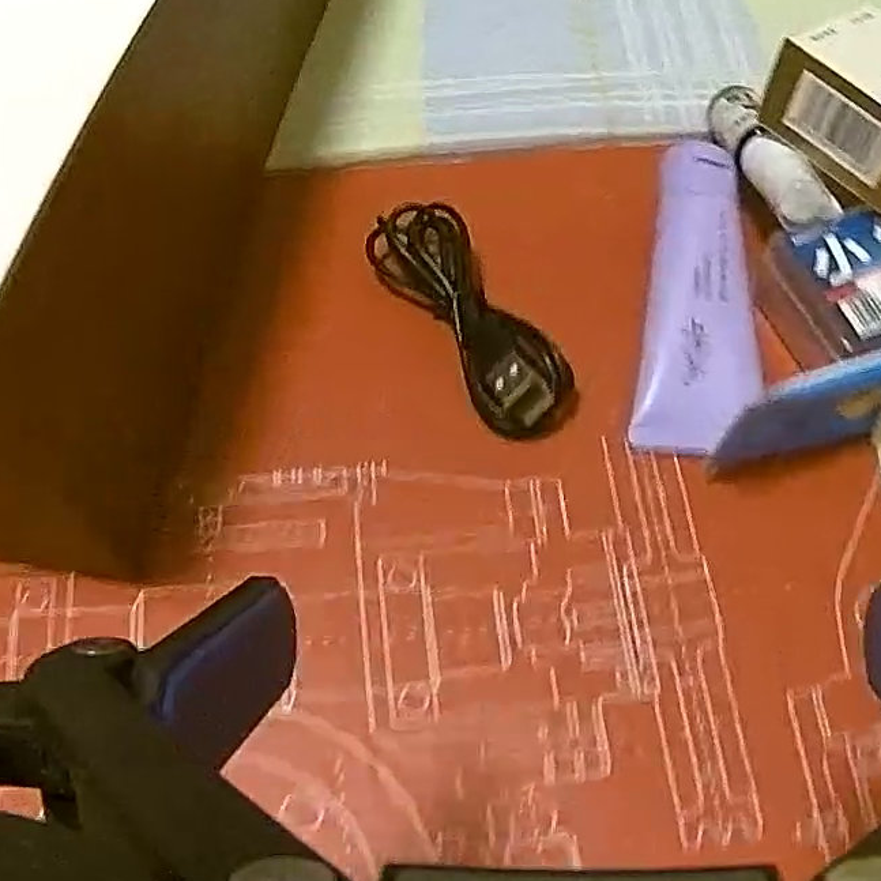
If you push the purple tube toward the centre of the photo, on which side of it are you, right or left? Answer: right
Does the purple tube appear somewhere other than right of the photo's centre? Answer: no
